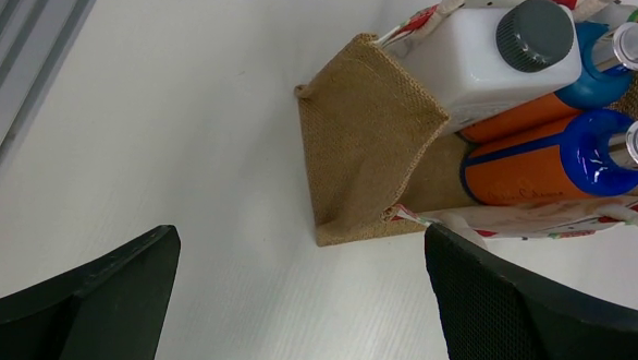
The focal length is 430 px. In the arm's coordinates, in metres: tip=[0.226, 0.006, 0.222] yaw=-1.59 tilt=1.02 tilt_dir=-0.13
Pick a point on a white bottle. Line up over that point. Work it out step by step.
White bottle: pixel (491, 59)
Going straight down, the gripper lands at: (256, 239)
Gap right in the picture ≈ 0.110 m
Gap up in the picture ≈ 0.092 m
Picture right, in the arm's axes = (cos(yaw), sin(yaw)) = (cos(-1.59), sin(-1.59)) = (-0.019, -1.000)
Picture up, in the arm's axes = (-sin(yaw), cos(yaw)) = (1.000, -0.019)
Move = gap right × picture right + gap up × picture up = 0.110 × (-0.019, -1.000) + 0.092 × (1.000, -0.019) = (0.090, -0.112) m
Target = tip + move = (0.226, 0.006) + (0.090, -0.112) = (0.316, -0.106) m
Length of the move = √(0.090² + (-0.112)²) = 0.144 m
Lined up before moving (within 0.02 m)? 0.144 ≥ 0.02, so no
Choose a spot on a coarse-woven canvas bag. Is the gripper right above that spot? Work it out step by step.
Coarse-woven canvas bag: pixel (382, 174)
Going straight down, the gripper lands at: (256, 239)
Gap right in the picture ≈ 0.072 m
Gap up in the picture ≈ 0.040 m
Picture right, in the arm's axes = (cos(yaw), sin(yaw)) = (cos(-1.59), sin(-1.59)) = (-0.019, -1.000)
Picture up, in the arm's axes = (-sin(yaw), cos(yaw)) = (1.000, -0.019)
Move = gap right × picture right + gap up × picture up = 0.072 × (-0.019, -1.000) + 0.040 × (1.000, -0.019) = (0.039, -0.073) m
Target = tip + move = (0.226, 0.006) + (0.039, -0.073) = (0.265, -0.067) m
Length of the move = √(0.039² + (-0.073)²) = 0.083 m
Lined up (within 0.02 m)? 0.083 ≥ 0.02, so no
